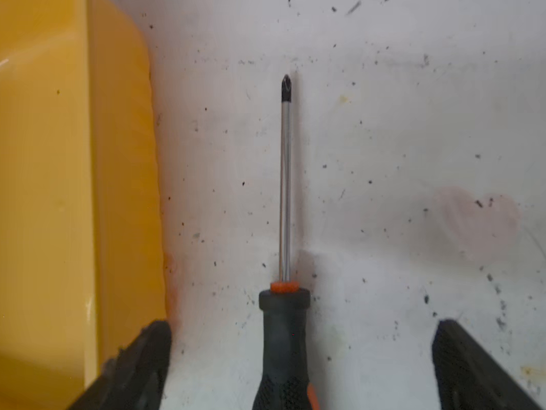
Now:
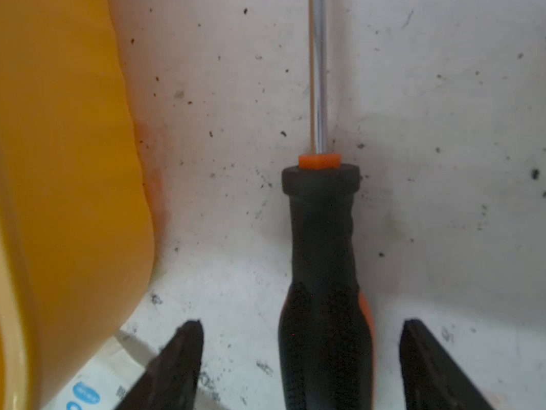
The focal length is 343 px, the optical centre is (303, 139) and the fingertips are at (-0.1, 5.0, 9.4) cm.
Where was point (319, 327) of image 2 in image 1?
[277, 409]
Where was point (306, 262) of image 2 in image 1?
[272, 362]
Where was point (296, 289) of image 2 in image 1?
[264, 382]
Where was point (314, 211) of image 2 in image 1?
[277, 321]
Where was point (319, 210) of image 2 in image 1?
[280, 320]
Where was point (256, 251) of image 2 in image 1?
[240, 354]
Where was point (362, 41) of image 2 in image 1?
[315, 206]
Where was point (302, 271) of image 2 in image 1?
[269, 368]
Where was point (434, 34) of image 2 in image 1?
[358, 204]
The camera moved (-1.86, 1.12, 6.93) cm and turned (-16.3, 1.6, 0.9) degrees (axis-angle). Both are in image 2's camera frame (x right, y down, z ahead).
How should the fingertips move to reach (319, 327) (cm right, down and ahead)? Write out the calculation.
In image 1: (277, 409)
Lens distortion: small, but non-square pixels can throw off triangulation
Estimated depth ≈ 9.8 cm
Right of the camera ≈ 0.5 cm
Down from the camera ≈ 5.0 cm
Offset = (right, down, depth) - fingertips = (0.5, 5.0, 9.8) - (-0.1, 5.0, 9.4) = (0.6, 0.0, 0.4) cm
Between the fingers? yes
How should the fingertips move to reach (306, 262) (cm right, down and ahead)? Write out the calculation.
In image 1: (272, 362)
Lens distortion: small
Corrected for the turn = (272, 362) rotated by (16.3, -1.6, -0.9) degrees = (269, 243)
Parallax in x = 269 - 306 = -37 px
Pixels from centre = 269 - 303 = -34 px
Depth = (focal length × move right - pixels from centre × move ahead) / parallax = (343 × (-1.86) - (-34) × 6.93) / (-37) = (-637.98 - (-235.62)) / (-37) = -402.36 / (-37) = 10.9 cm
Right of the camera ≈ 0.1 cm
Down from the camera ≈ 3.7 cm
Offset = (right, down, depth) - fingertips = (0.1, 3.7, 10.9) - (-0.1, 5.0, 9.4) = (0.2, -1.3, 1.5) cm
Between the fingers? no
